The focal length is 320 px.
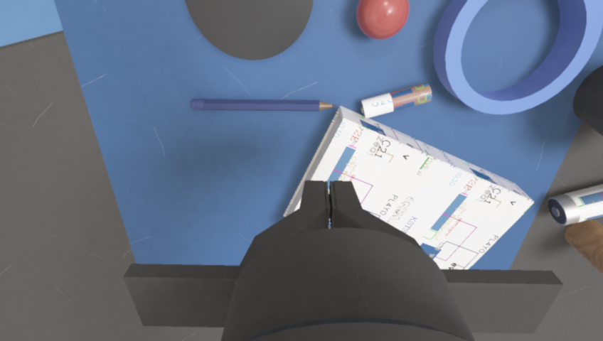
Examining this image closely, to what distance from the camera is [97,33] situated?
0.751ft

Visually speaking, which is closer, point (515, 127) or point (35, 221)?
point (515, 127)

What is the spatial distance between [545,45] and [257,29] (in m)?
0.206

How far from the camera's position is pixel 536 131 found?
259 millimetres

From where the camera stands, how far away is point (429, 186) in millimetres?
252

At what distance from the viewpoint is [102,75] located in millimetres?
244

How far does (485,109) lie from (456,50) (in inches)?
1.95

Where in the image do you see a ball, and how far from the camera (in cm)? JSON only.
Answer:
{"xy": [382, 17], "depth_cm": 19.1}

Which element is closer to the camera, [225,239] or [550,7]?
[550,7]

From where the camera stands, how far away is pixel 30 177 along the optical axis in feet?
0.955

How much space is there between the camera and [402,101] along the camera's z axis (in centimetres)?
23.4

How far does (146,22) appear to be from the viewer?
0.737 feet

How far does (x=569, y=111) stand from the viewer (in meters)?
0.250

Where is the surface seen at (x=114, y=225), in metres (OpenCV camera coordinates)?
(-0.188, 0.055, 0.317)

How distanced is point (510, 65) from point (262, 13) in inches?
7.28

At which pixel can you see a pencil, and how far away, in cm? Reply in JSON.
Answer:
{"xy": [259, 104], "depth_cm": 24.4}

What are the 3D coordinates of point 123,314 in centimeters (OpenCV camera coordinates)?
(-21.7, 17.6, 38.6)

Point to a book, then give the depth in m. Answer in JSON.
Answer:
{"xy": [417, 189], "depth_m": 0.254}

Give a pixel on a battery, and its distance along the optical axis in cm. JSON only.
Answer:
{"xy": [396, 100], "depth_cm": 23.5}

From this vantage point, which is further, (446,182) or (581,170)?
(581,170)

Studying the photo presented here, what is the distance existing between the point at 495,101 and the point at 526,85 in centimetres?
3.2
